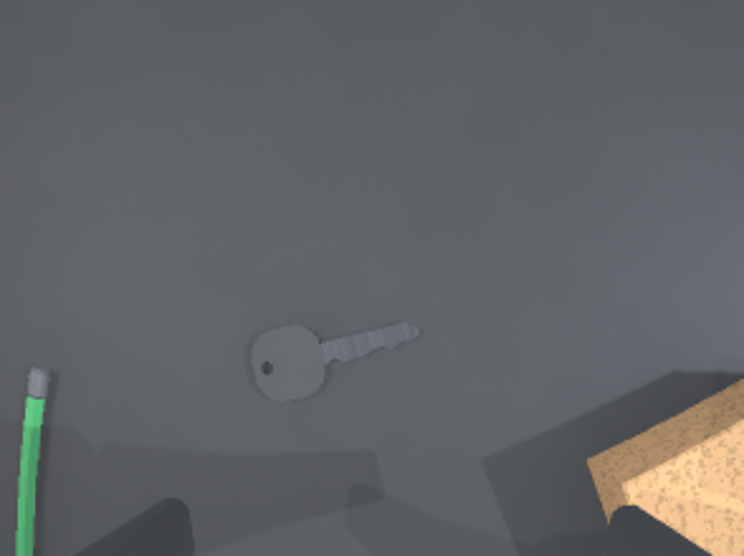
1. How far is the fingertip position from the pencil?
Looks like 14.3 cm.
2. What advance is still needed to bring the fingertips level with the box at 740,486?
About 2.0 cm.
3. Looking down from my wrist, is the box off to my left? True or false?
False
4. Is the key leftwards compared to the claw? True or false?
True
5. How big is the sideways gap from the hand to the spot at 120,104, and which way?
10.2 cm left, roughly.
